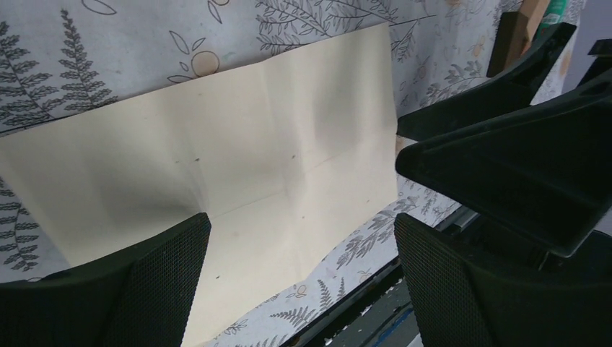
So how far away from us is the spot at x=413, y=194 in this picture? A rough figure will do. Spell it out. Twenty-nine centimetres.
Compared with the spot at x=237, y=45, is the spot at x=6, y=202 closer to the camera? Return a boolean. True
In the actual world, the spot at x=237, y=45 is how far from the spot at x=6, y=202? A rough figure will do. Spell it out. Eleven centimetres.
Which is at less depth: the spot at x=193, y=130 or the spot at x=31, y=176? The spot at x=31, y=176.
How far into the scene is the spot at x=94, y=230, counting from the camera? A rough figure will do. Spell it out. Thirteen centimetres.
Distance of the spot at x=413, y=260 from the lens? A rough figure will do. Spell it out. Twelve centimetres.
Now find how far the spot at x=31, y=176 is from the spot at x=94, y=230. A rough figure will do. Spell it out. Three centimetres.
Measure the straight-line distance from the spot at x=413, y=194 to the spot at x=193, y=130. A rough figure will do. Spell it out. Twenty-one centimetres.
